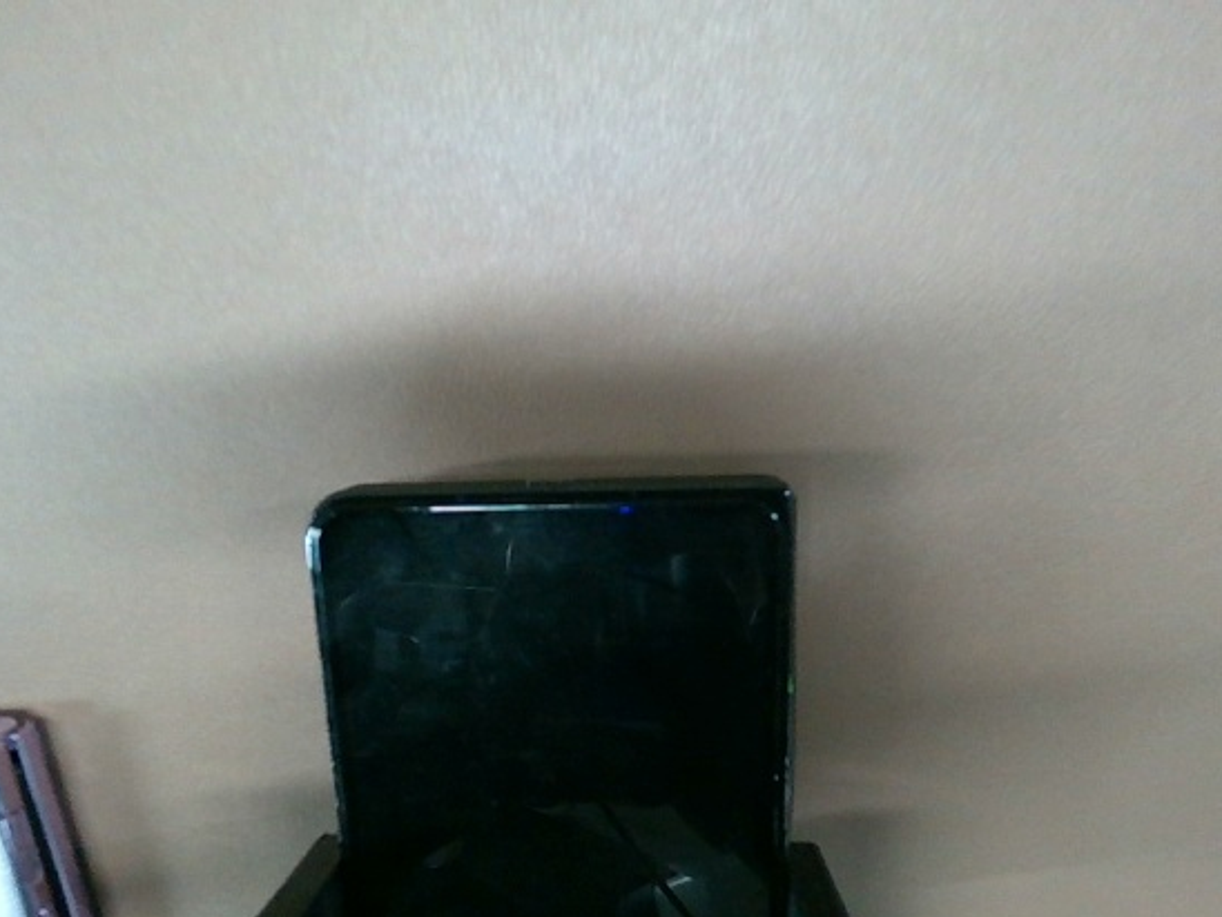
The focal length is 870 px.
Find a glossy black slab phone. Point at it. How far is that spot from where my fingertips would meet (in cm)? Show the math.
Where the fingertips would meet: at (568, 872), depth ≈ 16.4 cm
Glossy black slab phone: at (558, 657), depth ≈ 12.6 cm
Forward = object depth − fingertip depth = 12.6 − 16.4 = -3.8 cm
Right of the fingertips ≈ 0.1 cm
Down from the fingertips ≈ -4.6 cm
Total distance = √(forward² + right² + down²) = √((-3.8)² + 0.1² + (-4.6)²) = 6.0 cm
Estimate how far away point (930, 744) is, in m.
0.154
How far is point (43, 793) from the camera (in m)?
0.155
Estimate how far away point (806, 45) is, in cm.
12.0
